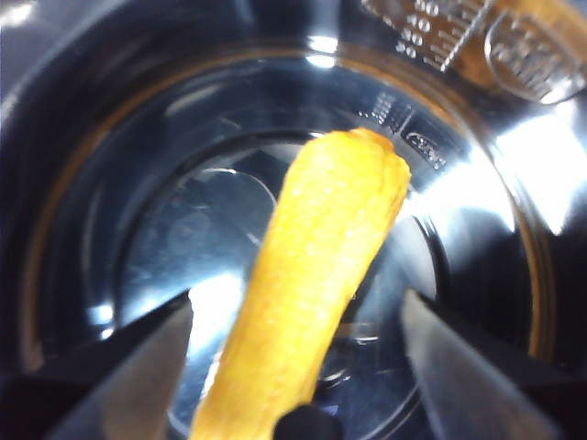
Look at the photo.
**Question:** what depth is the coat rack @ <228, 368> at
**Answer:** There isn't a coat rack in this view.

